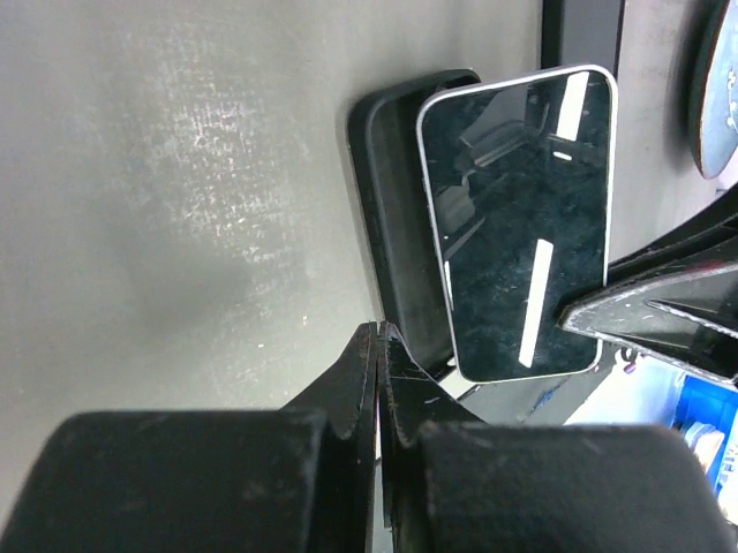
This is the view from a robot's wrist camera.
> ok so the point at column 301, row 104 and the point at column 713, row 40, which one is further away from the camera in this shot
The point at column 713, row 40.
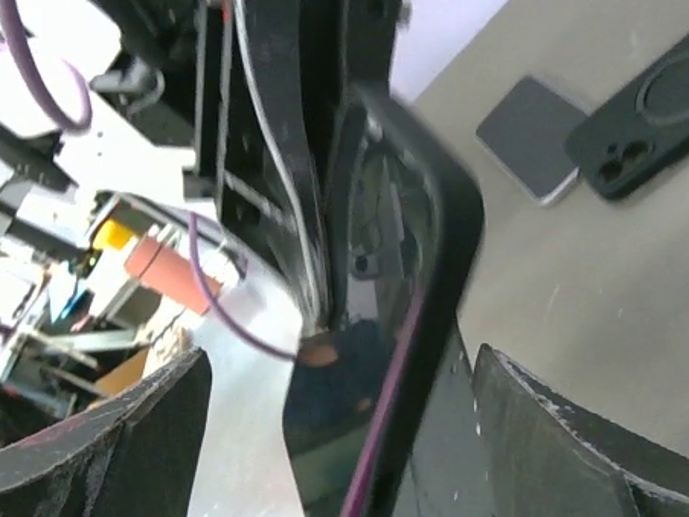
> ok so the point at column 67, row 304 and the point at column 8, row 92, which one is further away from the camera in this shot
The point at column 67, row 304.
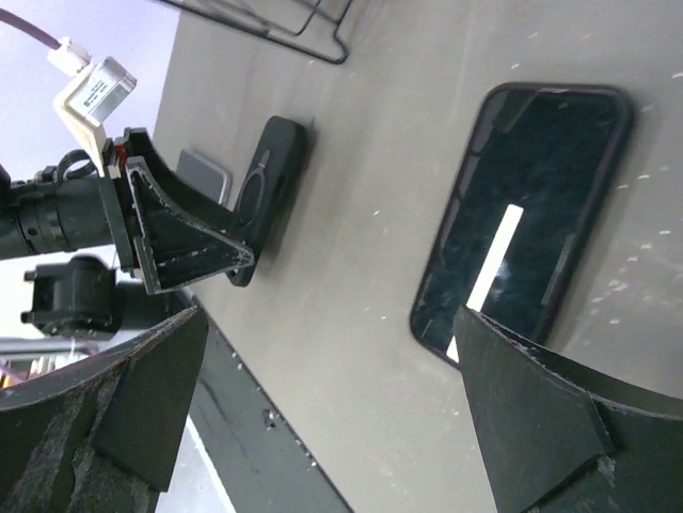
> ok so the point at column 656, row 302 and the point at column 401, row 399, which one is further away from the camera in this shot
The point at column 401, row 399.
